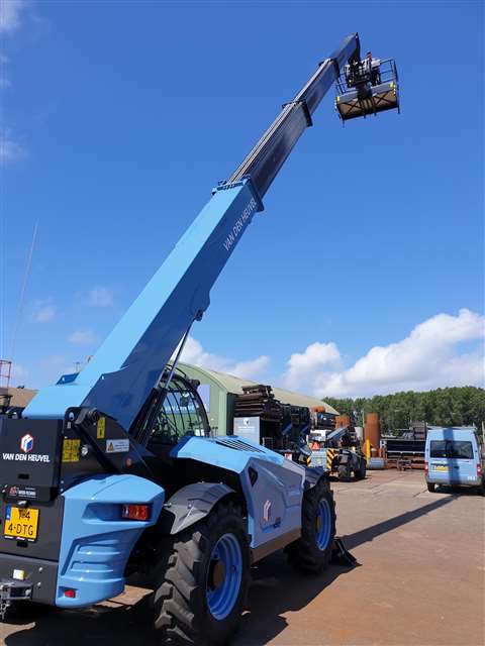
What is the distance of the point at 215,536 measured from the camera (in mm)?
4473

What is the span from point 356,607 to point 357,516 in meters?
7.09

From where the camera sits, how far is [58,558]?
3871 mm

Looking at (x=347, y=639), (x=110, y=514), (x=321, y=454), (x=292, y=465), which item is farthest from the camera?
(x=321, y=454)

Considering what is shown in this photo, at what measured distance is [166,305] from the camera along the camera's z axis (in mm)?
5258

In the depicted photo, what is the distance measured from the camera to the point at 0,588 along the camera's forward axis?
3.83 m

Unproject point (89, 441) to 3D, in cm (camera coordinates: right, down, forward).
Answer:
(-127, 98, 419)

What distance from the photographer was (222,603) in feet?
15.5

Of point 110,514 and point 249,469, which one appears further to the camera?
point 249,469

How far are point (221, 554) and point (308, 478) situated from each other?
8.04 feet

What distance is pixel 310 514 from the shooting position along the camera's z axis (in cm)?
691

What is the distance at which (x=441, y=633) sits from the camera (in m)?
5.02

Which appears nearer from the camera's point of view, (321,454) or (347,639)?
(347,639)

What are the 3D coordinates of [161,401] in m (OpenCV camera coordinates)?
(-0.85, 0.82, 5.30)

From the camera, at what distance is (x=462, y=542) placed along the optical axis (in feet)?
30.9

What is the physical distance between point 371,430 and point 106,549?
1274 inches

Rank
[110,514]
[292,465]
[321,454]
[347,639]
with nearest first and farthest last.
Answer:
[110,514], [347,639], [292,465], [321,454]

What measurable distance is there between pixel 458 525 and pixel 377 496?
17.9ft

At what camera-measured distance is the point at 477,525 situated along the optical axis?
1141cm

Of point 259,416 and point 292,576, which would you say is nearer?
point 292,576

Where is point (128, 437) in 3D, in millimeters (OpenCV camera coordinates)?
(-1028, 1037, 4570)

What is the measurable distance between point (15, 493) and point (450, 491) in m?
18.1

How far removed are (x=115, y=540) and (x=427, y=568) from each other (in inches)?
217
